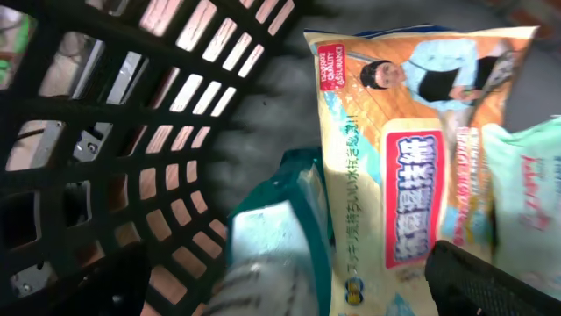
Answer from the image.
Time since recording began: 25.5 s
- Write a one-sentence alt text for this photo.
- A close-up from a gripper camera shows colourful packages with Asian lettering beside a black slatted plastic basket.
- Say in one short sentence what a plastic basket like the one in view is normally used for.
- It is normally used for holding, carrying or storing items.
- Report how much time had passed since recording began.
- 25.5 seconds
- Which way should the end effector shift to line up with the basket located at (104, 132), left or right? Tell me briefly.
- Left, no doubt.
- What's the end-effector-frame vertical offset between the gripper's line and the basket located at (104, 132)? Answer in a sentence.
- I'd say 2.5 cm up.
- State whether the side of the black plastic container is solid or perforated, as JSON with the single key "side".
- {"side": "perforated"}
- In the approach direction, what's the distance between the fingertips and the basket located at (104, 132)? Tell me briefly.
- About 5.2 cm along the axis.
